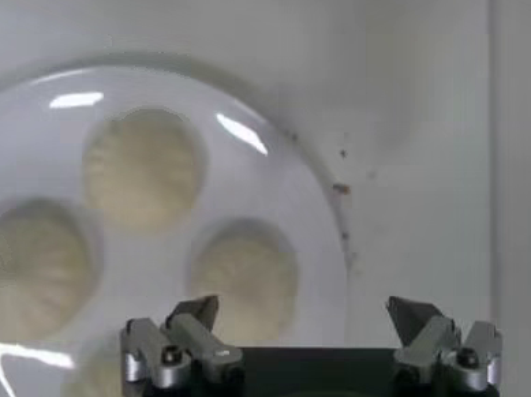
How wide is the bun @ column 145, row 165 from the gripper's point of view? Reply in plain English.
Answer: Maybe 7.9 centimetres.
